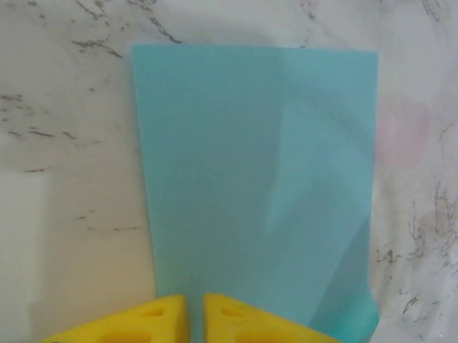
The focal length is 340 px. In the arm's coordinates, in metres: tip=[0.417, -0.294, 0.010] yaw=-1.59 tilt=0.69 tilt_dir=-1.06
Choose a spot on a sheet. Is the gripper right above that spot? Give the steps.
Sheet: at (259, 172)
Where the gripper would land: (192, 310)
Gap right in the picture: about 0.022 m
Gap up in the picture: about 0.037 m
Picture right, in the arm's axes = (cos(yaw), sin(yaw)) = (cos(-1.59), sin(-1.59)) = (-0.019, -1.000)
Picture up, in the arm's axes = (-sin(yaw), cos(yaw)) = (1.000, -0.019)
Move = gap right * picture right + gap up * picture up = 0.022 * (-0.019, -1.000) + 0.037 * (1.000, -0.019) = (0.037, -0.023) m
New position = tip + move = (0.417, -0.294) + (0.037, -0.023) = (0.454, -0.317) m
Length of the move = sqrt(0.037^2 + (-0.023)^2) = 0.044 m
Lined up (within 0.02 m)? 0.044 >= 0.02, so no
